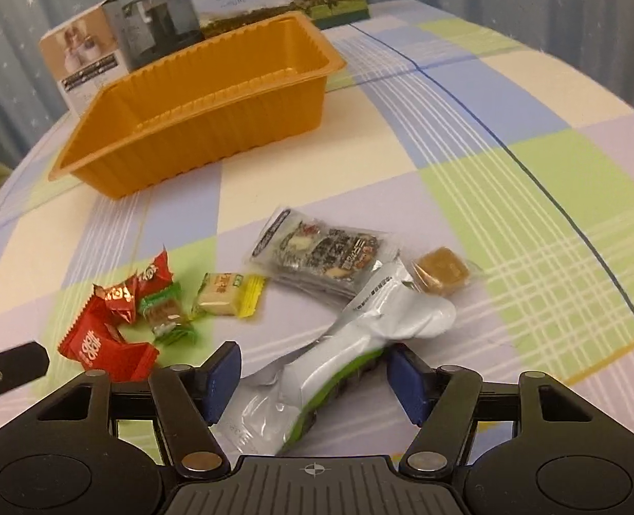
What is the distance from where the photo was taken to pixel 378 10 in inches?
23.61

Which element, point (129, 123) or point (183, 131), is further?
point (129, 123)

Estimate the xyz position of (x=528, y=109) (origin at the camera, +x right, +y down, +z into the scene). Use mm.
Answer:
(185, -129, 283)

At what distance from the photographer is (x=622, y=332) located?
143 mm

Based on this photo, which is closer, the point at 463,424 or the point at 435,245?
the point at 463,424

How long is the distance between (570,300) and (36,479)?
0.213 meters

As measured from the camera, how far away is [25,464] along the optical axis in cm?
4.4

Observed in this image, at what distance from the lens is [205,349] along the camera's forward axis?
0.652 ft

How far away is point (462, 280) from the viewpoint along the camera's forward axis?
179 millimetres

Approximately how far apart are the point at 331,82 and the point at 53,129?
60.4cm

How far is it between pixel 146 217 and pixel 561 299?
30.6 centimetres

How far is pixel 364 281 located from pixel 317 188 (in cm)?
11.0

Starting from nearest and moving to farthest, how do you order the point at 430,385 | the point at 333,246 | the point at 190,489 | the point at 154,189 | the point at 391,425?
1. the point at 190,489
2. the point at 430,385
3. the point at 391,425
4. the point at 333,246
5. the point at 154,189

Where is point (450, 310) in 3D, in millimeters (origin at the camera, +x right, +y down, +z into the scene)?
(51, 20, 141)

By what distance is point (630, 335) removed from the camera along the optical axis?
0.461ft

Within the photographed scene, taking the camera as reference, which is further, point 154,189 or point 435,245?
point 154,189

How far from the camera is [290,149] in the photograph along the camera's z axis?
31.5cm

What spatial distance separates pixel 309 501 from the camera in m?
0.048

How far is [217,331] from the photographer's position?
20.5 centimetres

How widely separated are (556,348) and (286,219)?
164mm

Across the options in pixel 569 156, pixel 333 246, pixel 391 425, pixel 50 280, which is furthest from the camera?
pixel 50 280

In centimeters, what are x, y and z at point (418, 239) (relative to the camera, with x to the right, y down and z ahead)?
(5.9, -1.0, 21.7)

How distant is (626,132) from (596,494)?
329 mm
